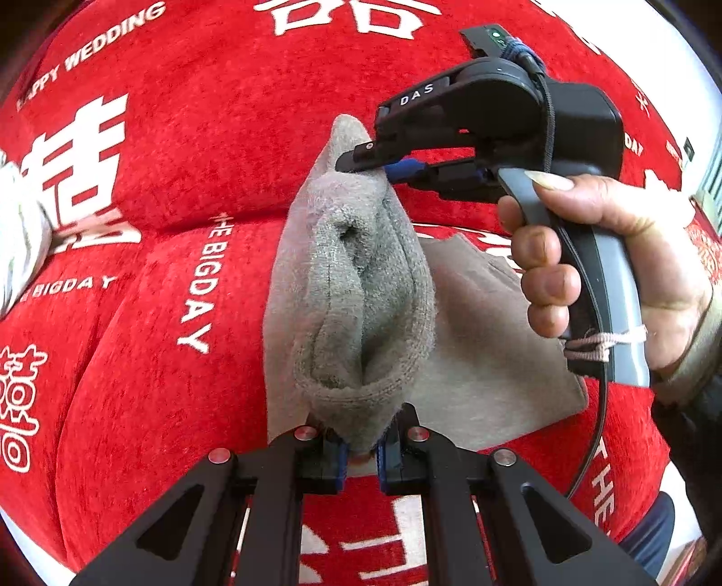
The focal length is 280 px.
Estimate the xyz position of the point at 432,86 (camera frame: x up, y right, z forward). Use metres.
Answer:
(0.097, 0.030, 0.091)

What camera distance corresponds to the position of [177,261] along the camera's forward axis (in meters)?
0.306

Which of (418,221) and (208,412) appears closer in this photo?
(208,412)

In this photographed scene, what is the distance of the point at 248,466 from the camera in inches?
2.61

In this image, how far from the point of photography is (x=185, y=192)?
0.294 m

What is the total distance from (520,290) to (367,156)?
25.7cm

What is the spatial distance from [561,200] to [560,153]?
0.026 metres

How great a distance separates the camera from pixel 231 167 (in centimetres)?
28.8

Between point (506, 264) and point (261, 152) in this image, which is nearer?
point (261, 152)

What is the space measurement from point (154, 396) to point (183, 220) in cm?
27.9

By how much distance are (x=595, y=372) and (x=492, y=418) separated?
0.433 feet

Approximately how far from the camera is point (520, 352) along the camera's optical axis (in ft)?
0.803

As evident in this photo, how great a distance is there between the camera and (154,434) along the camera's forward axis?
151 millimetres

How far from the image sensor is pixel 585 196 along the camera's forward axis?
0.072m

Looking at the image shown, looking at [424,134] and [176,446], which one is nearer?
[424,134]

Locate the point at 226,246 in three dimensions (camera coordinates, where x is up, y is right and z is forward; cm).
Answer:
(8.1, -18.2, 33.1)

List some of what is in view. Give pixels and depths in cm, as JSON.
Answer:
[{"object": "small grey knit garment", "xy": [488, 343], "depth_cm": 24.9}]

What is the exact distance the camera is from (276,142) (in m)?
0.285
